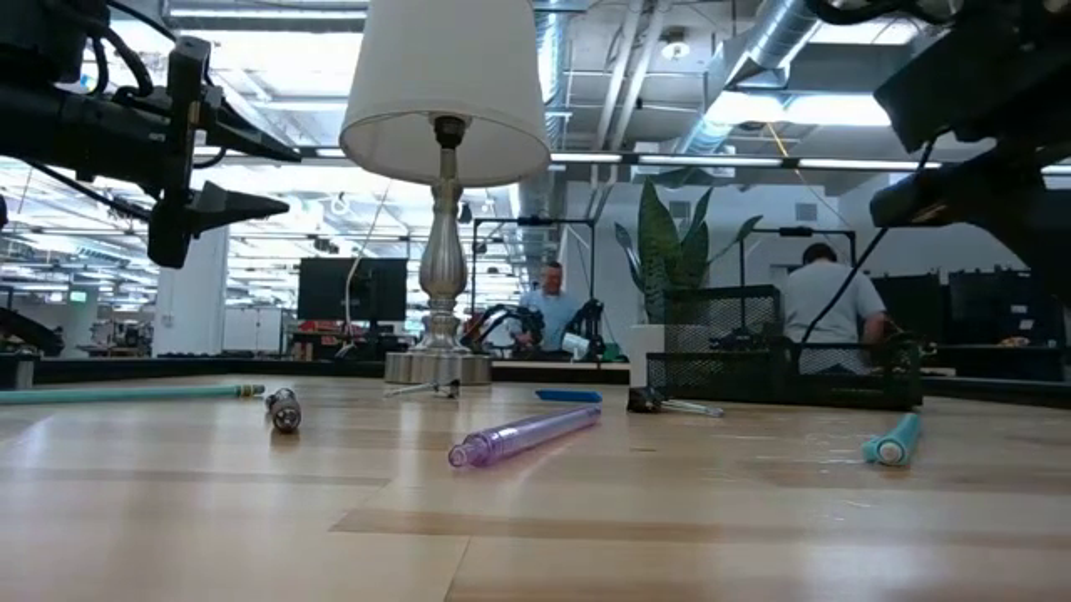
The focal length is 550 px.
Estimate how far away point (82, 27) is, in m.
0.405
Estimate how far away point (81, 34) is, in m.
0.405
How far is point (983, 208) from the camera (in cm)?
25.0
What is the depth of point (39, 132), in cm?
37.9
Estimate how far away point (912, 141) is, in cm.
22.8
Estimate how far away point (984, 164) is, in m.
0.253
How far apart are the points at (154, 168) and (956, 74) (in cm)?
49.5
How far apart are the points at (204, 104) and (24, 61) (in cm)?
11.4
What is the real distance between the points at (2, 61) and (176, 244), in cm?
16.1
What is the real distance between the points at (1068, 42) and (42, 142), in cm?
57.3
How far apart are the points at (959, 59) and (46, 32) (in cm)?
54.1
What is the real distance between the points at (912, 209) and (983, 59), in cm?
9.7
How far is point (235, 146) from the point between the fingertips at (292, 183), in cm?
6.2
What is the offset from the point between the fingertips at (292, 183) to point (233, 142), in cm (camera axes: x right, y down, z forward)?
-2.0, -1.9, -5.9
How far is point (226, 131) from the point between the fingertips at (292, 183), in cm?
7.5
